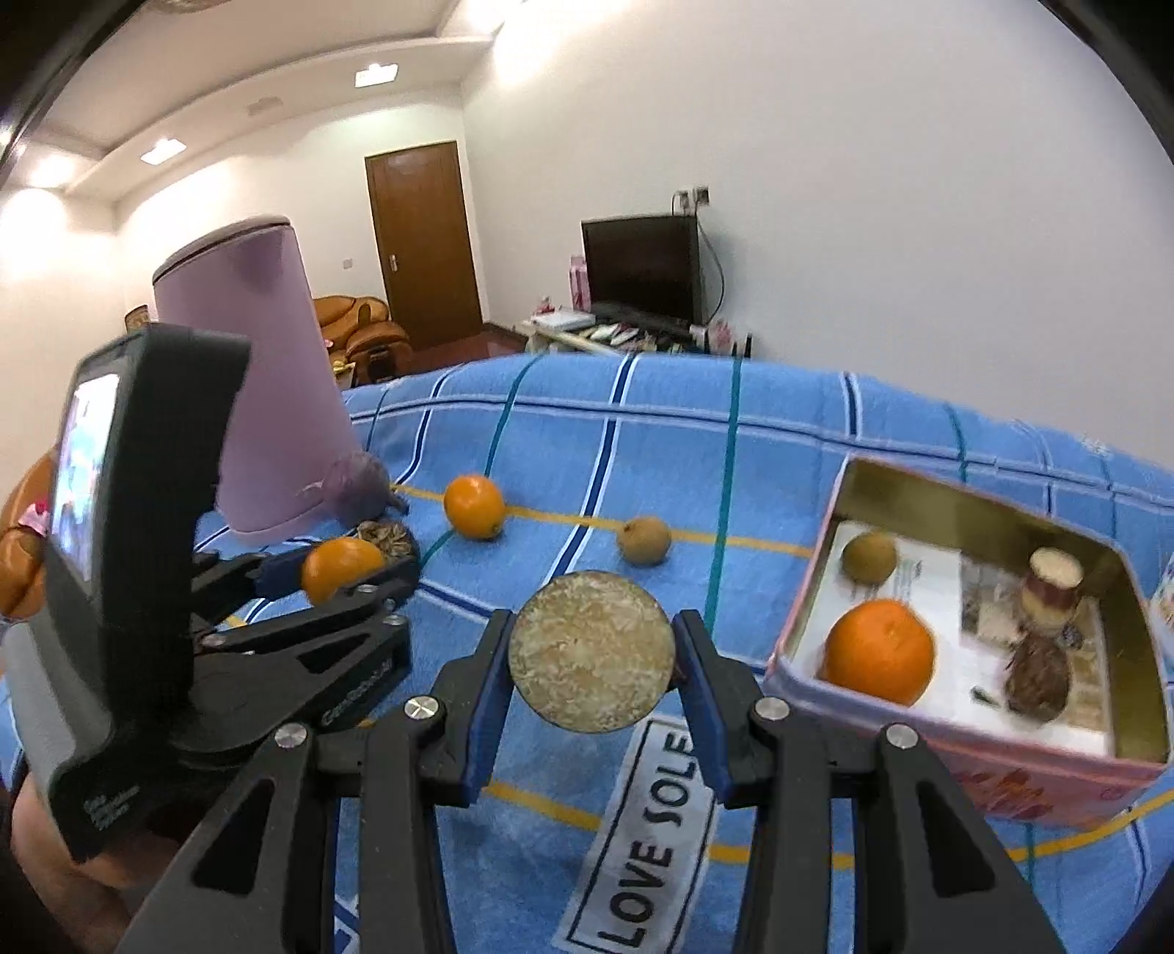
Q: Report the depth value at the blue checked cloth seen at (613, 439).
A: The blue checked cloth seen at (613, 439) sits about 29 cm away.
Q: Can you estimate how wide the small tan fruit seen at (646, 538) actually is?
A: That'd be about 3 cm.
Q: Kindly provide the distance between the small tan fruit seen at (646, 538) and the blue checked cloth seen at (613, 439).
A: approx 9 cm
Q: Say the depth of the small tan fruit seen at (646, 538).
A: Looks like 22 cm.
